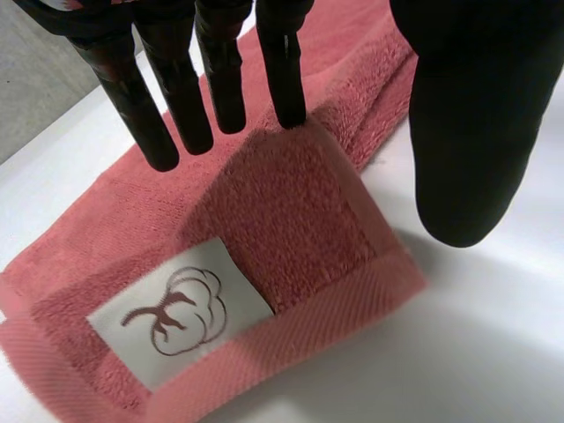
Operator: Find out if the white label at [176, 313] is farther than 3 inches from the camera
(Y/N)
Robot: Y
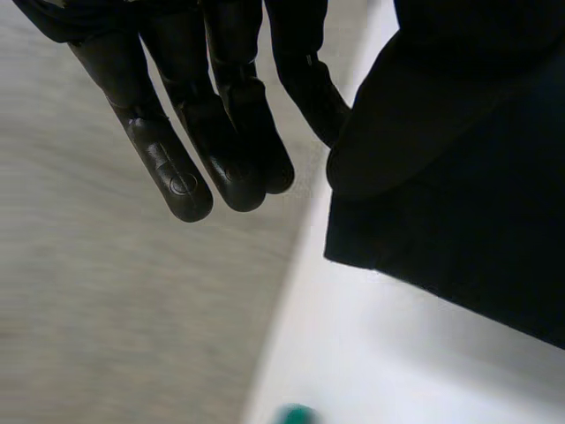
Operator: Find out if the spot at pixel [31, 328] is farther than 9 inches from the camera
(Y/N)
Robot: Y
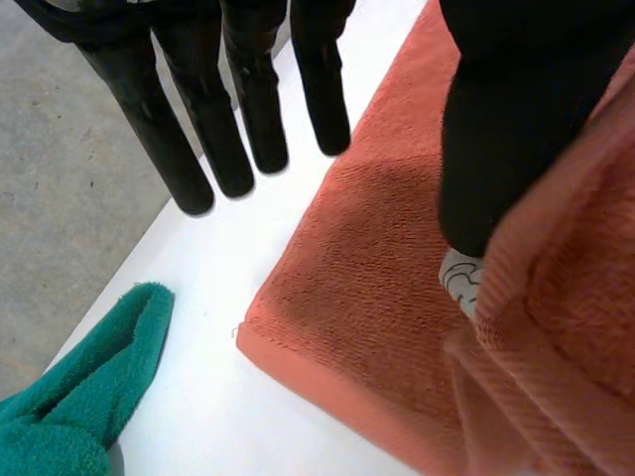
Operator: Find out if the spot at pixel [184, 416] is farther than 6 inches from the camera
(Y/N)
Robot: Y
